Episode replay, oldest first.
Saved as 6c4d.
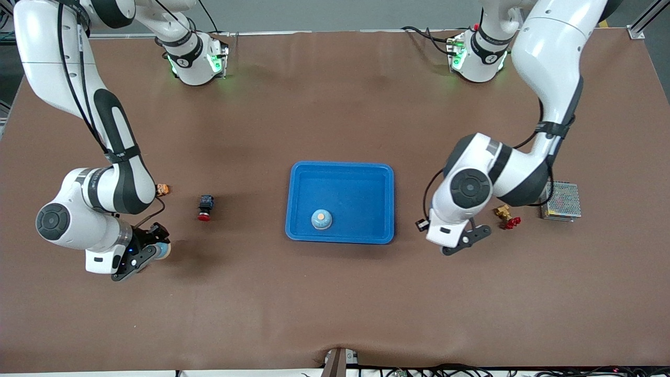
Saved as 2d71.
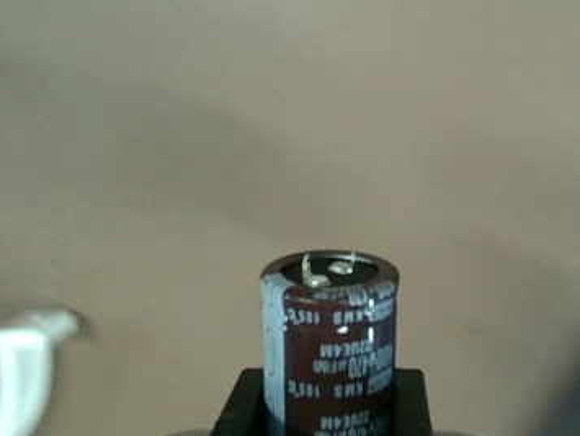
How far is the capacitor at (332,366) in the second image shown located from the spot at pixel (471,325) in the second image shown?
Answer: ~16.4 cm
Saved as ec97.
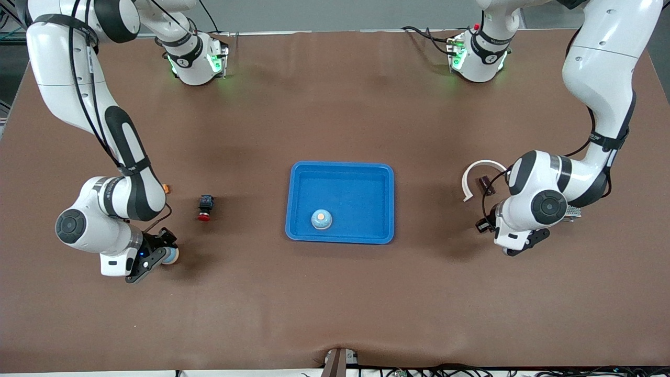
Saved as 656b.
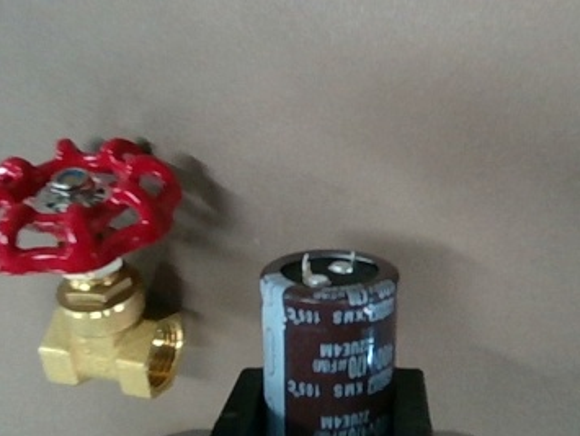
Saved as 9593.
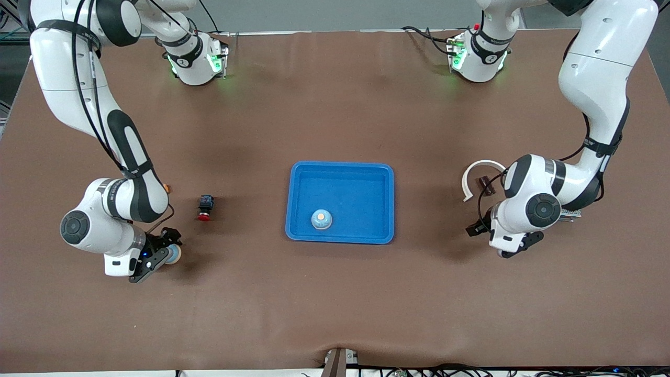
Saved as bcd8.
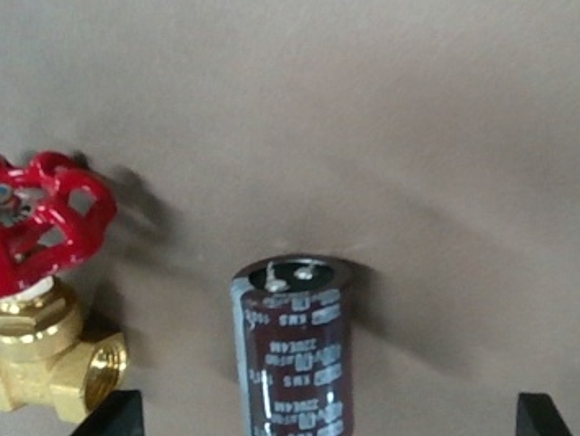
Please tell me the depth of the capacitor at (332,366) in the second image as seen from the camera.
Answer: ~13.1 cm
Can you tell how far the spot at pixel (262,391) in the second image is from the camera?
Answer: ~15.2 cm
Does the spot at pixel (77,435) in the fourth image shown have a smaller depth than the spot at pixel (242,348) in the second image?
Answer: Yes
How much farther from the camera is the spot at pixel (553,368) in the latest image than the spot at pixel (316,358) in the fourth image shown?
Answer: 3.3 cm
